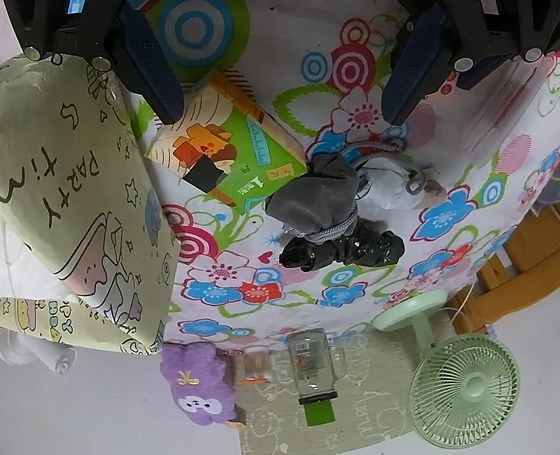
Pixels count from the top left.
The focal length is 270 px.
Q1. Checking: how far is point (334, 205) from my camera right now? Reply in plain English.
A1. Close to 6.1 inches.

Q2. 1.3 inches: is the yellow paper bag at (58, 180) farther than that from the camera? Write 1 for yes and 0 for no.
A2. 1

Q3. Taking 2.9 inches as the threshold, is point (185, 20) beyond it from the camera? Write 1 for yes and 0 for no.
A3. 1

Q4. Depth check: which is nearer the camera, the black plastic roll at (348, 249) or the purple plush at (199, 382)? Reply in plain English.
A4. The black plastic roll.

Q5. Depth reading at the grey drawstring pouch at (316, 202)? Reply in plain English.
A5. Depth: 6.0 inches.

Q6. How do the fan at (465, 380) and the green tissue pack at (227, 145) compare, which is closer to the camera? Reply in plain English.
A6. The green tissue pack, it seems.

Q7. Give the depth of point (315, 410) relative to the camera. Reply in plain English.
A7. About 16.1 inches from the camera.

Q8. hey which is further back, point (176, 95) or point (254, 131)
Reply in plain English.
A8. Point (254, 131) is more distant.

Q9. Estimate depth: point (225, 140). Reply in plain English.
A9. It's roughly 4.8 inches from the lens.

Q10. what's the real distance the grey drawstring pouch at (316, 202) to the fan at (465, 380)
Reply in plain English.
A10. 16.3 inches or so.

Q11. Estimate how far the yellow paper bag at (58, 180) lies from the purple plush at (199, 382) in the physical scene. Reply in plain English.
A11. About 19.8 inches apart.

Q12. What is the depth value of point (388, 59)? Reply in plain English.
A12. That's 4.8 inches.

